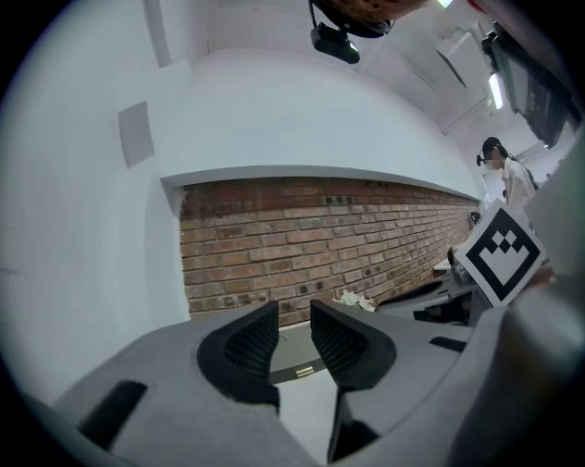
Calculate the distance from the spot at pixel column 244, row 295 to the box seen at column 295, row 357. 33.3 cm
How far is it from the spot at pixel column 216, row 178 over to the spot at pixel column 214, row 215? 15.9 cm
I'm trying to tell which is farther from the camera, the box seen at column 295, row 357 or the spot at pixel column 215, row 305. the spot at pixel column 215, row 305
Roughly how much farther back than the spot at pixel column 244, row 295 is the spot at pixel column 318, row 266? 9.8 cm
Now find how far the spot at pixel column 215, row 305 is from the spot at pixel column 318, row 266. 48.8 cm
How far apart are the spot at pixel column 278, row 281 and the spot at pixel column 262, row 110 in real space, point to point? 83.3 cm
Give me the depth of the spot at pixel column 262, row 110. 55.8 cm
